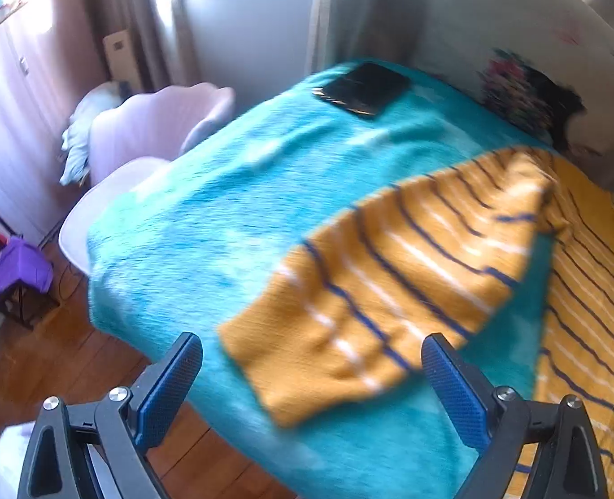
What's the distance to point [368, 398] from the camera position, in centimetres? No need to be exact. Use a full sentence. In this image, the depth of point [368, 398] is roughly 13 cm.
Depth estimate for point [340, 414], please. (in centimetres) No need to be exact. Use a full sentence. Point [340, 414] lies at roughly 12 cm from the camera.
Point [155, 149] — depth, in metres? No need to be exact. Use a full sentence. In this image, the depth of point [155, 149] is roughly 0.69 m.
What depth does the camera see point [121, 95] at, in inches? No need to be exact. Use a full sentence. In this image, the depth of point [121, 95] is roughly 30 in.
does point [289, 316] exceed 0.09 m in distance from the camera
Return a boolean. True
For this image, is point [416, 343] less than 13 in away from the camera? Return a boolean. True
